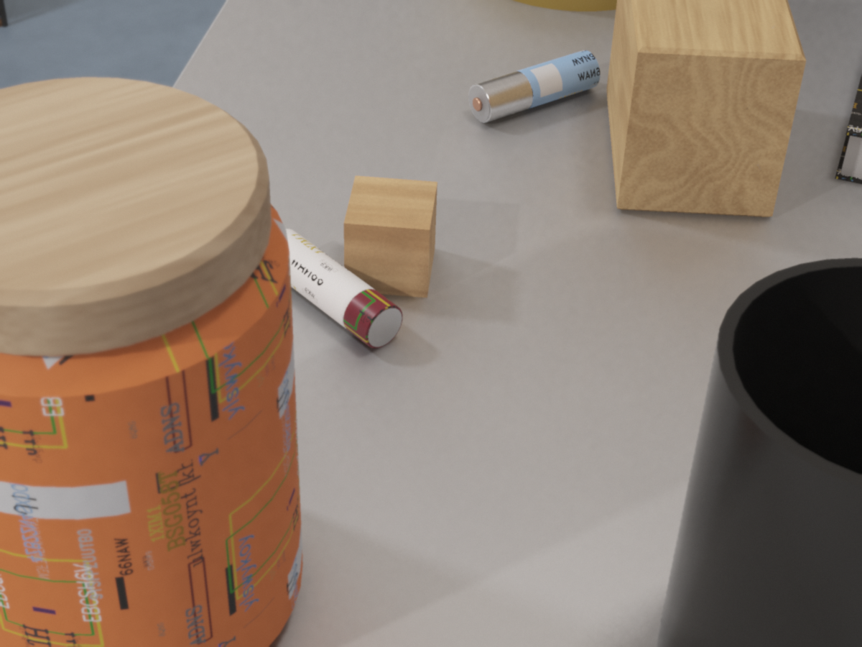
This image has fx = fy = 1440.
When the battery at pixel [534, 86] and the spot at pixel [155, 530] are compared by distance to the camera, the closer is the spot at pixel [155, 530].
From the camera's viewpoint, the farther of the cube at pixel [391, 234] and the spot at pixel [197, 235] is the cube at pixel [391, 234].
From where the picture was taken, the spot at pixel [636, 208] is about 0.479m away.
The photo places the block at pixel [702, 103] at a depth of 0.453m.
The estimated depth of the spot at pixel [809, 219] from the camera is 0.480m.
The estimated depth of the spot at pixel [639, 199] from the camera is 0.477m.
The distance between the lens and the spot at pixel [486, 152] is 0.506m.
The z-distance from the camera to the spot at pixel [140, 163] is 0.278m.
